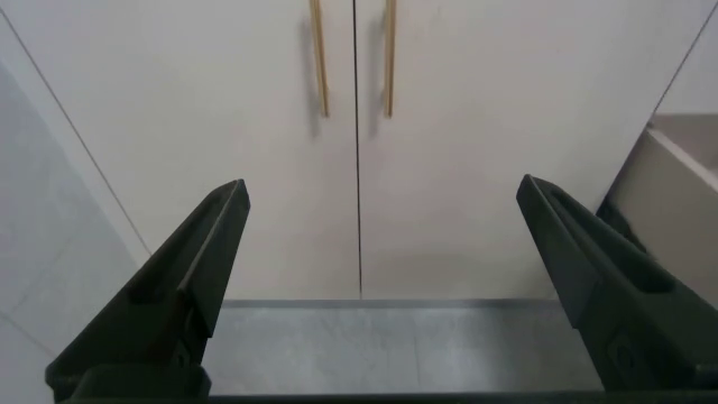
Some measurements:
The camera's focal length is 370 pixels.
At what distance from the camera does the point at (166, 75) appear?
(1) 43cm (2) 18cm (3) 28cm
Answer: (1) 43cm
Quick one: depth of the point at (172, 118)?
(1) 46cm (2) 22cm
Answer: (1) 46cm
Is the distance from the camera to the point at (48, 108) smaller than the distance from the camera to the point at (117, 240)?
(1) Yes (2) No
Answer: (1) Yes
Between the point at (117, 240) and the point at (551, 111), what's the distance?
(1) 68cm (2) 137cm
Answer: (1) 68cm
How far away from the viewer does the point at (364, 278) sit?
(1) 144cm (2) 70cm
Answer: (2) 70cm
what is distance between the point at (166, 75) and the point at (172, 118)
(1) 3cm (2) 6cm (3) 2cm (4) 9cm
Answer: (2) 6cm
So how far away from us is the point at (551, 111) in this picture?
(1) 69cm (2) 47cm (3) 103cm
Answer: (2) 47cm
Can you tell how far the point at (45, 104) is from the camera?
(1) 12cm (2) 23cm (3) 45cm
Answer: (3) 45cm
